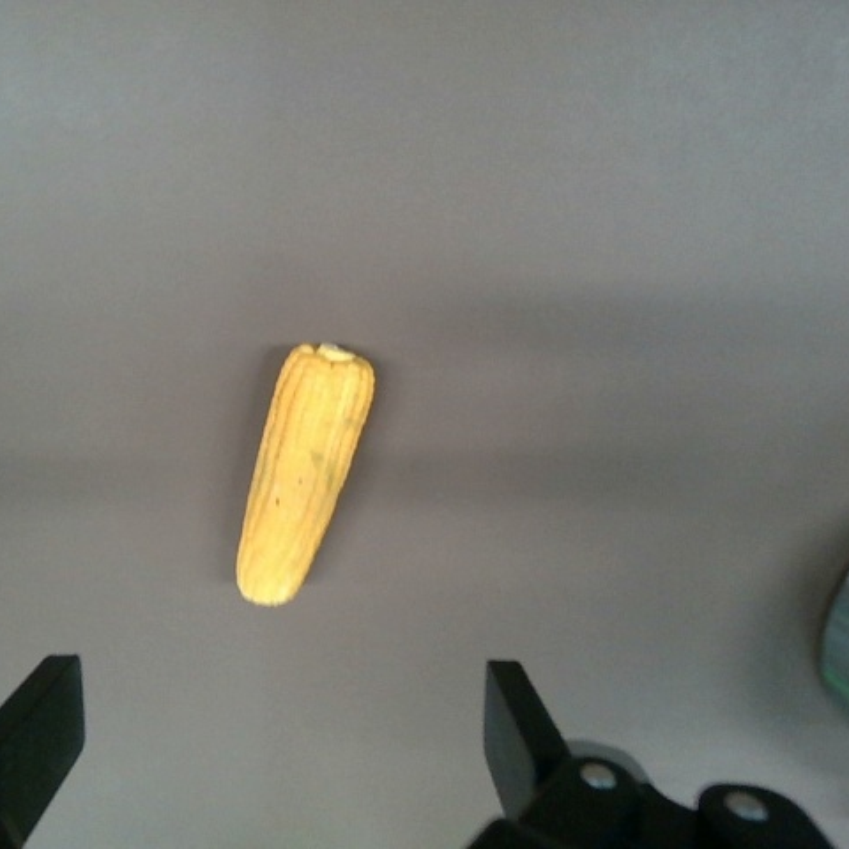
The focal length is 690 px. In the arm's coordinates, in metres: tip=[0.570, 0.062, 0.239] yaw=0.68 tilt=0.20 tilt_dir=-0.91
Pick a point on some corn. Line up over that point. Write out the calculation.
Corn: at (306, 474)
Where the gripper would land: (311, 424)
Offset right in the picture ~ -0.002 m
Offset up in the picture ~ -0.028 m
Picture right, in the arm's axes = (cos(yaw), sin(yaw)) = (cos(0.68), sin(0.68)) = (0.778, 0.629)
Picture up, in the arm's axes = (-sin(yaw), cos(yaw)) = (-0.629, 0.778)
Move = offset right * picture right + offset up * picture up = -0.002 * (0.778, 0.629) + (-0.028) * (-0.629, 0.778) = (0.016, -0.023) m
Goal = tip + move = (0.570, 0.062) + (0.016, -0.023) = (0.586, 0.039) m
Distance to move = sqrt(0.016**2 + (-0.023)**2) = 0.028 m
Lined up before the move (within 0.02 m)? 0.028 >= 0.02, so no
